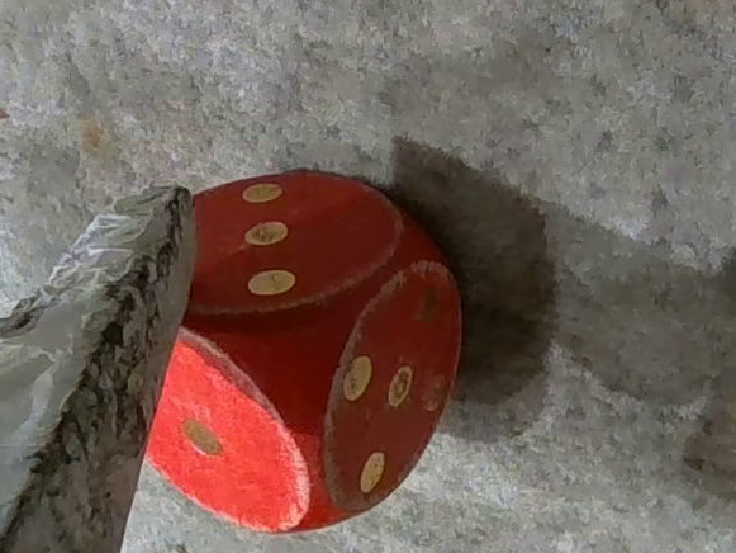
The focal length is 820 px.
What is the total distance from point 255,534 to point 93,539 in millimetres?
172

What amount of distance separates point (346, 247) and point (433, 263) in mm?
16

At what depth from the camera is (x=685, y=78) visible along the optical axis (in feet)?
0.379

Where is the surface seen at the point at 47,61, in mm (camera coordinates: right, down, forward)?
(-71, -48, 190)

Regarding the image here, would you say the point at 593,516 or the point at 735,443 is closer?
the point at 735,443

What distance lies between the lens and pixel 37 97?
0.199 m

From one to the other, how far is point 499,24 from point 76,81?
0.343 ft

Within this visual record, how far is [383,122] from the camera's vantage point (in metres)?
0.149

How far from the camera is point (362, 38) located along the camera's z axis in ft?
0.466

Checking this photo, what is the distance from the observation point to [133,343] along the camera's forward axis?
99 millimetres

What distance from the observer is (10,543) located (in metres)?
0.070

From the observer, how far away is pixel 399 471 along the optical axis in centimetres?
14.6

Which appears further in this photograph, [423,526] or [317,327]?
[423,526]

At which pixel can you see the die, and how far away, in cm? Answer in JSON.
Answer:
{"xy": [300, 348], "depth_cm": 12.3}

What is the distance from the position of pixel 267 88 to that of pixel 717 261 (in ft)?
0.289

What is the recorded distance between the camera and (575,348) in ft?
0.495

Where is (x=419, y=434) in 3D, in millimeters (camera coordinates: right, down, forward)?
(10, 29, 149)
